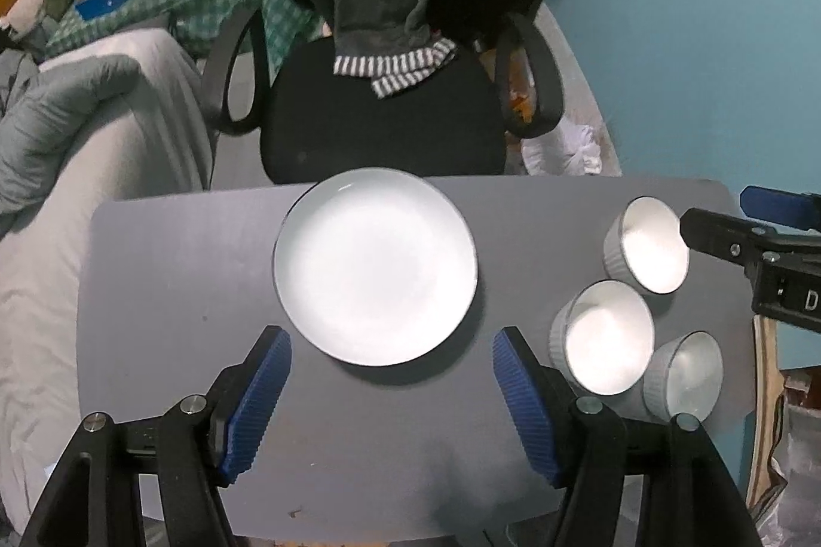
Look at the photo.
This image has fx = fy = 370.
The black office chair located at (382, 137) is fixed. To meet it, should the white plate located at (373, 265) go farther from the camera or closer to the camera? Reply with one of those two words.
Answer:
farther
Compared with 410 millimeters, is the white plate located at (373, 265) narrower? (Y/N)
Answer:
Y
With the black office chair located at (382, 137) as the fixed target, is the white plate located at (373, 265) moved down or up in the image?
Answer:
up
